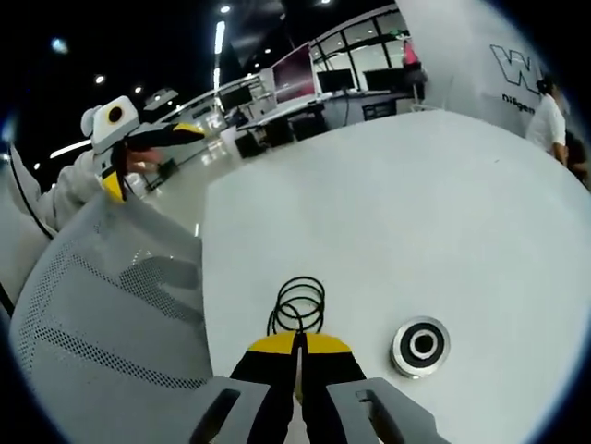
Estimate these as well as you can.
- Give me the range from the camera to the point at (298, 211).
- 27 cm
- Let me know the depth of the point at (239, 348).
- 14 cm
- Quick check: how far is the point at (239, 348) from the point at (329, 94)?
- 275 cm
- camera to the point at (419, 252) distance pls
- 16 cm
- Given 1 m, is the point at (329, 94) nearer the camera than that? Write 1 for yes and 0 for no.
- 0
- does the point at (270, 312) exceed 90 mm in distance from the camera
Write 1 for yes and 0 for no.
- 1
